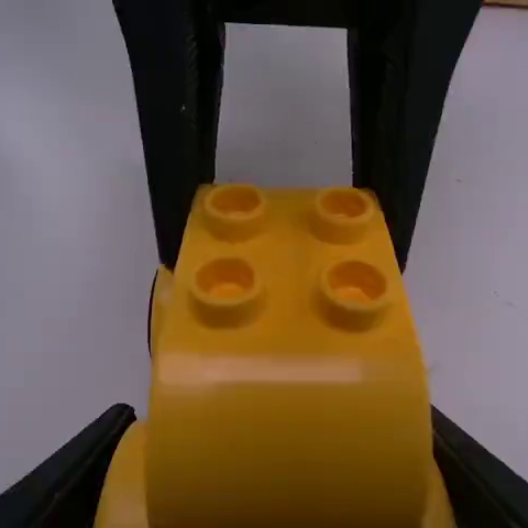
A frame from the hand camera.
[INFO] left-right and up-down from the gripper axis to the yellow block at x=288, y=404 (centimetres; use signs: + is right and down): (0.2, -3.2)
